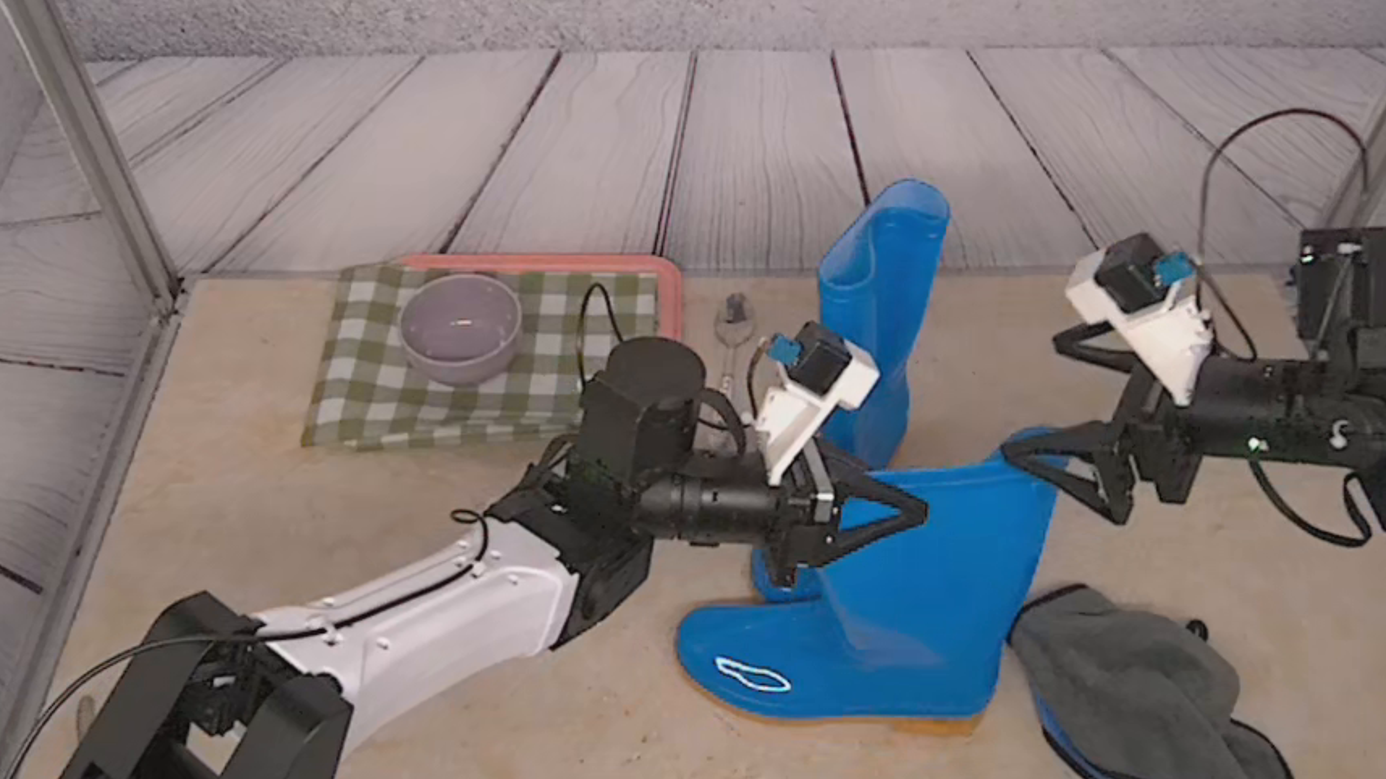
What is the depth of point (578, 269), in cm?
123.4
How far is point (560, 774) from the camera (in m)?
0.91
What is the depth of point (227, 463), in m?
1.09
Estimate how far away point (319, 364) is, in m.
1.16
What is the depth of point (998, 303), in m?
1.21
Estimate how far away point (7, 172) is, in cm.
100.5
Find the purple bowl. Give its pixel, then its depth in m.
(452, 330), 1.142 m
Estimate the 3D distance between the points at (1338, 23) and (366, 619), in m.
0.97
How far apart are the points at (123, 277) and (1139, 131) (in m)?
1.00
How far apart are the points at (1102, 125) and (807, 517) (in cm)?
63.4
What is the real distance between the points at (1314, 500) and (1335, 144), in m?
0.35
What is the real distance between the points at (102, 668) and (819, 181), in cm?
85.7
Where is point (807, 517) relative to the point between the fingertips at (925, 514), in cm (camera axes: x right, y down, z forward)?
-7.9, -0.5, -5.6
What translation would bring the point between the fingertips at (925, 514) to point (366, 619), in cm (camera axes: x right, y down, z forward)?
-29.1, 2.0, -21.4
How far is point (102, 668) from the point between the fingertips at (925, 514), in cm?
47.2
